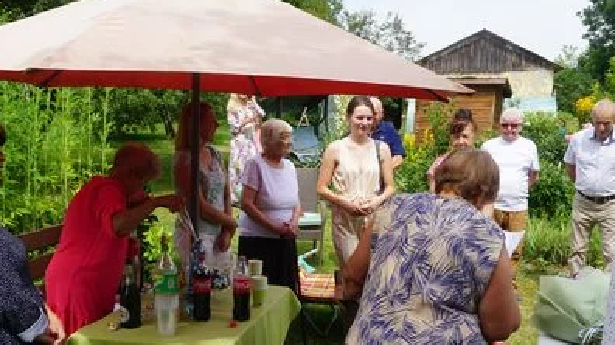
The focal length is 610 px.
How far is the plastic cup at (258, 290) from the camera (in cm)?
338.1
